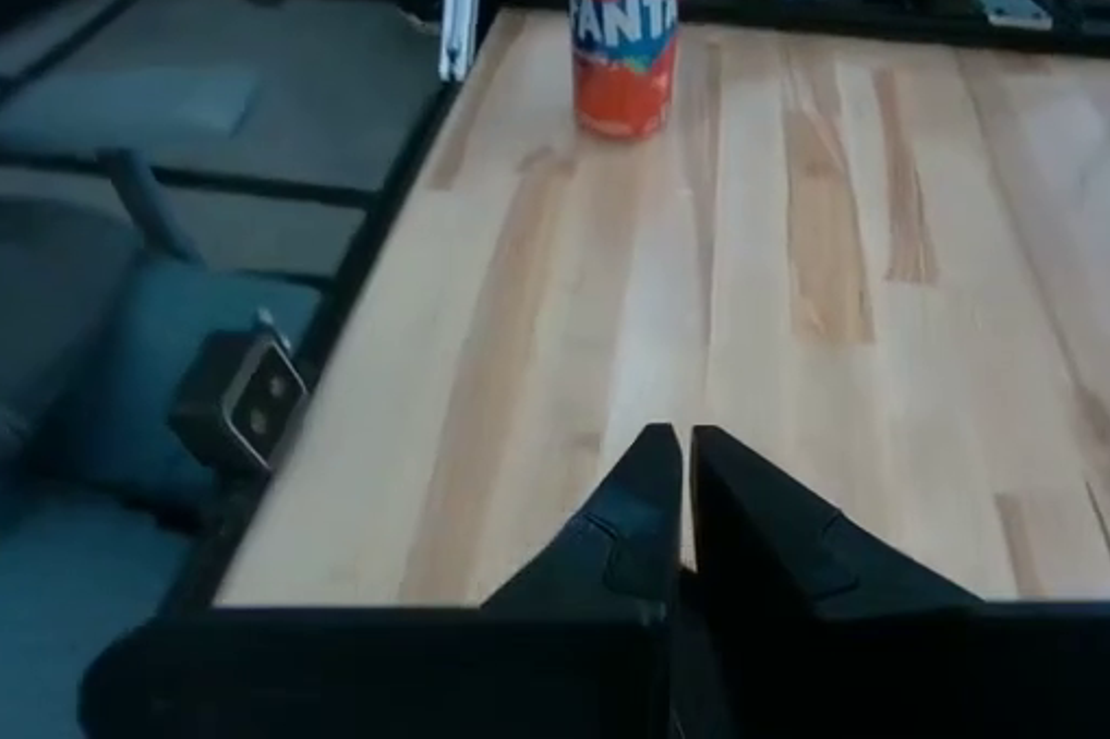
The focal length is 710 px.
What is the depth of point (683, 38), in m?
0.569
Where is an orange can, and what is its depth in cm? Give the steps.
Location: (622, 29)
Edges: (572, 43), (675, 48)
Size in the image = sqrt((675 - 572)**2 + (48 - 43)**2) = 103 px
Real size ~ 6.2 cm
Depth = focal length * real size / size in the image = 710 * 6.2 / 103 = 42.7 cm
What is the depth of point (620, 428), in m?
0.331
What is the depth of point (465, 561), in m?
0.288
